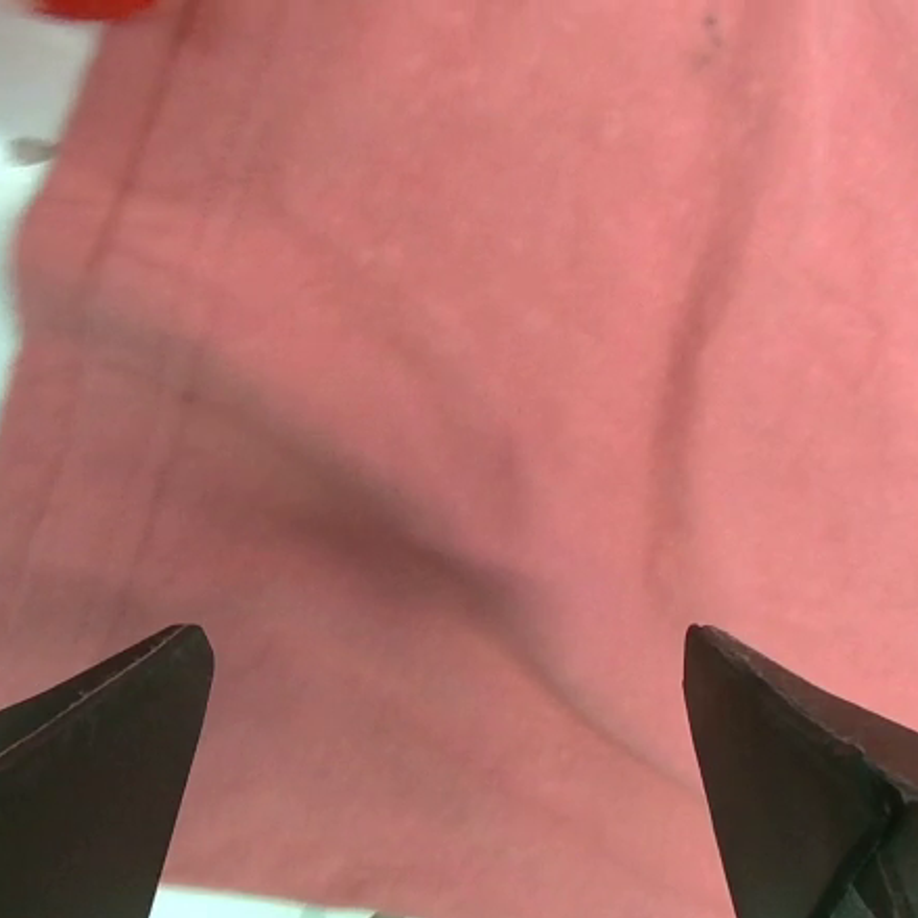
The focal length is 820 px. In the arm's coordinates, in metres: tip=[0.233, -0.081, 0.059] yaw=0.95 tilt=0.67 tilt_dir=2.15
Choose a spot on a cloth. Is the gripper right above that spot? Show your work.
Cloth: at (482, 346)
Spot straight below the gripper: (394, 566)
Gap right in the image ≈ 0.021 m
Gap up in the image ≈ 0.052 m
Image right, in the arm's axes = (cos(yaw), sin(yaw)) = (cos(0.95), sin(0.95)) = (0.582, 0.813)
Image up, in the arm's axes = (-sin(yaw), cos(yaw)) = (-0.813, 0.582)
Move = gap right × image right + gap up × image up = 0.021 × (0.582, 0.813) + 0.052 × (-0.813, 0.582) = (-0.030, 0.047) m
Target = tip + move = (0.233, -0.081) + (-0.030, 0.047) = (0.203, -0.034) m
Distance to move = √((-0.030)² + 0.047²) = 0.056 m
Lined up (within 0.02 m)? 0.056 ≥ 0.02, so no
